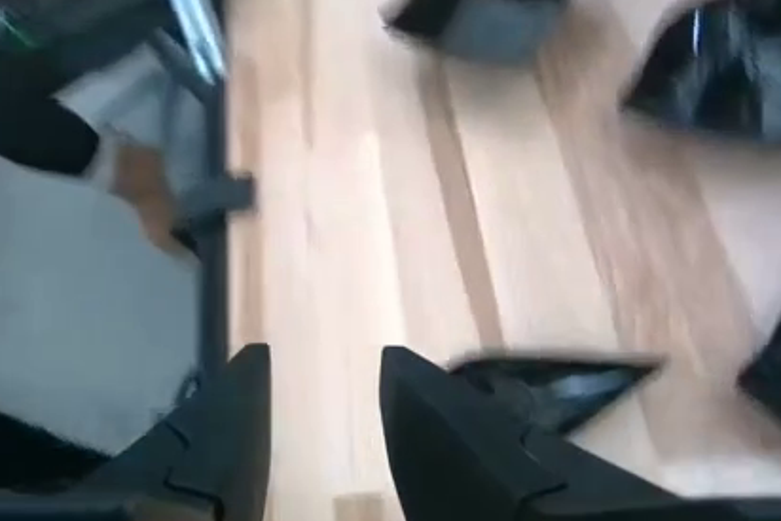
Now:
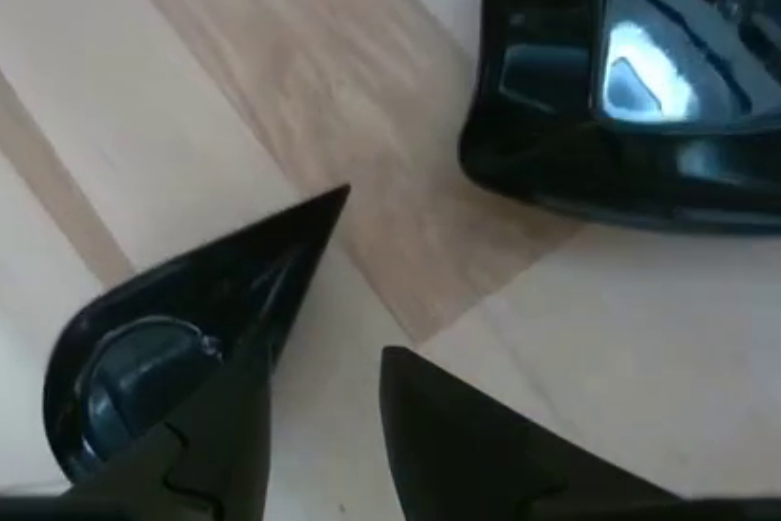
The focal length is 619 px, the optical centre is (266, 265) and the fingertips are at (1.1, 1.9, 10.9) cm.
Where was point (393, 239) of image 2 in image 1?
[670, 407]
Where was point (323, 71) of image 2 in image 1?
[667, 305]
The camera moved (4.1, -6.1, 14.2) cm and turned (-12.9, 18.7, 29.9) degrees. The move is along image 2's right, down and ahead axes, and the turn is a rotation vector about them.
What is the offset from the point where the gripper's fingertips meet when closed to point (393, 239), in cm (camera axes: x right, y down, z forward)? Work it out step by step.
Same point in image 1: (670, 407)
Lens distortion: small
With the camera's turn undone = (670, 407) rotated by (12.9, -18.7, -29.9) degrees = (415, 118)
Parallax in y = 118 − 239 = -121 px
Pixels from centre = 118 − 265 = -147 px
Depth = (focal length × move down − pixels from centre × move ahead) ÷ parallax = (619 × (-6.1) − (-147) × 14.2) ÷ (-121) = (-3775.9 − (-2087.4)) ÷ (-121) = -1688.5 ÷ (-121) = 14.0 cm
Right of the camera = (x − centre x) × depth ÷ focal length = (393 − 266) × 14.0 ÷ 619 = 2.9 cm
Down from the camera = (y − centre y) × depth ÷ focal length = (239 − 265) × 14.0 ÷ 619 = -0.6 cm
Offset = (right, down, depth) − fingertips = (2.9, -0.6, 14.0) − (1.1, 1.9, 10.9) = (1.8, -2.5, 3.1) cm
Would the fingertips close on that exact spot? no
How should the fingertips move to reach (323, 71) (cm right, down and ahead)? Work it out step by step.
Same point in image 1: (667, 305)
Lens distortion: too large to triangulate
Depth ≈ 14.1 cm
Right of the camera = (x − centre x) × depth ÷ focal length = (323 − 266) × 14.1 ÷ 619 = 1.3 cm
Down from the camera = (y − centre y) × depth ÷ focal length = (71 − 265) × 14.1 ÷ 619 = -4.4 cm
Offset = (right, down, depth) − fingertips = (1.3, -4.4, 14.1) − (1.1, 1.9, 10.9) = (0.2, -6.3, 3.2) cm
Would the fingertips close on that exact spot? no
